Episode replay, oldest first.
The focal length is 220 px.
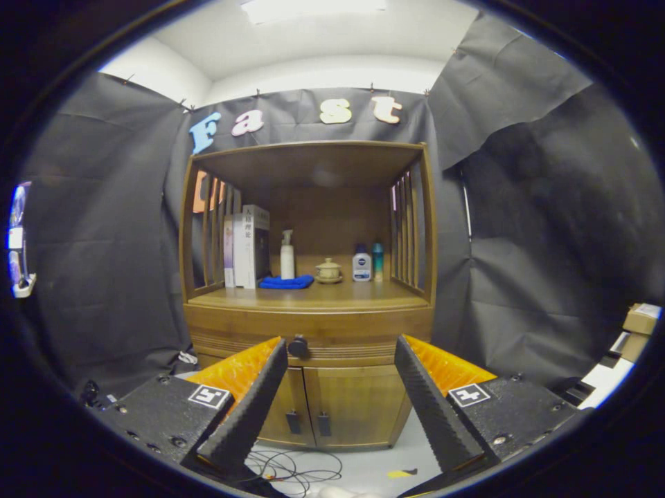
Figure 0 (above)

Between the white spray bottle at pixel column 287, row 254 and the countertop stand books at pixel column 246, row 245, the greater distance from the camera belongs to the white spray bottle.
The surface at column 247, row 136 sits 101 cm from the camera.
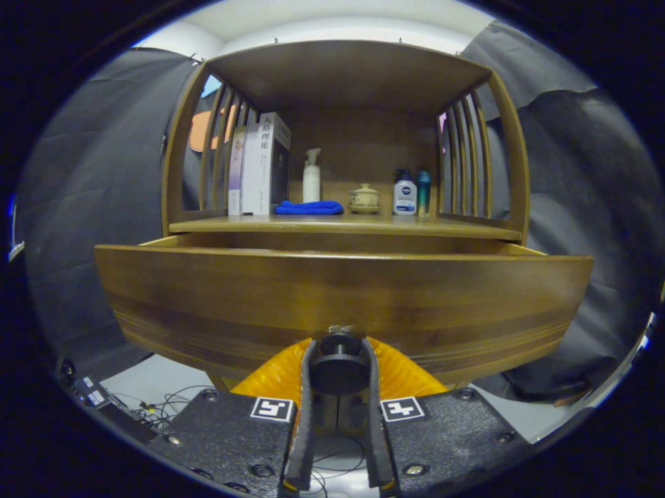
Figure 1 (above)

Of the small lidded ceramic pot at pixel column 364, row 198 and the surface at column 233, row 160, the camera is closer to the surface at column 233, row 160.
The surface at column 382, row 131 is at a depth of 54 cm.
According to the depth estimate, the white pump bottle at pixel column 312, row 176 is 54 cm from the camera.
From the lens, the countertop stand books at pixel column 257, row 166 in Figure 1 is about 42 cm away.
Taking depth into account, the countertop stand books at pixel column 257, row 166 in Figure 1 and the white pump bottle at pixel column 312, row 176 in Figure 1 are 16 cm apart.
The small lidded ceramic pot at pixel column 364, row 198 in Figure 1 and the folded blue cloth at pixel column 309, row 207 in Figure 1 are 14 cm apart.
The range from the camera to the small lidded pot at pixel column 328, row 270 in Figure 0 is 68 cm.
